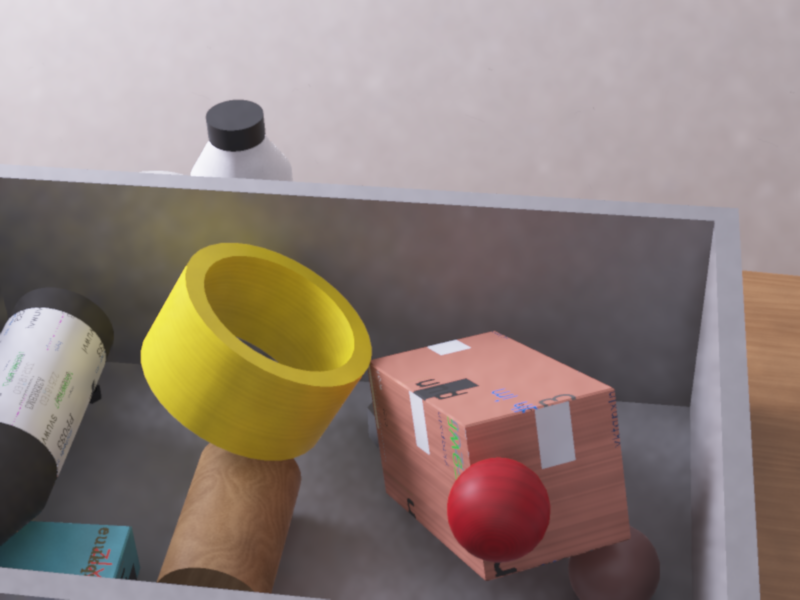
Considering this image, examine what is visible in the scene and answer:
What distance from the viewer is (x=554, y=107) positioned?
1.117 meters

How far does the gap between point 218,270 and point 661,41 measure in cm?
50.2

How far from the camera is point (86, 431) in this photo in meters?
0.744

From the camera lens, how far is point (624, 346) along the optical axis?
2.384 ft

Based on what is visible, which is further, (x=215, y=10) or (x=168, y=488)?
(x=215, y=10)

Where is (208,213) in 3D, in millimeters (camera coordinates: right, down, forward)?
(-93, -42, 712)

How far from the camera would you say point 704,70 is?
1.072 meters

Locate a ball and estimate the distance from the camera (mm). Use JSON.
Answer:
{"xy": [498, 510], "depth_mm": 543}

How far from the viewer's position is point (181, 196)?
2.322ft

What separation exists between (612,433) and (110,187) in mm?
276

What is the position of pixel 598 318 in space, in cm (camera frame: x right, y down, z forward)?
(9.7, 0.9, 71.8)

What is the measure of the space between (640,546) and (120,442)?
27.0 centimetres

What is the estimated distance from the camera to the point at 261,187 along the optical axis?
2.306ft

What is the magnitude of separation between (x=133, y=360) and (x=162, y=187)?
11.9 centimetres

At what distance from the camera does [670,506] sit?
693 mm

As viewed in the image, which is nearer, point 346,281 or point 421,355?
point 421,355

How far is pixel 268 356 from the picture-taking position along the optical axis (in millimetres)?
766

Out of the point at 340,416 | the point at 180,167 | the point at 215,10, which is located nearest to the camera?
the point at 340,416
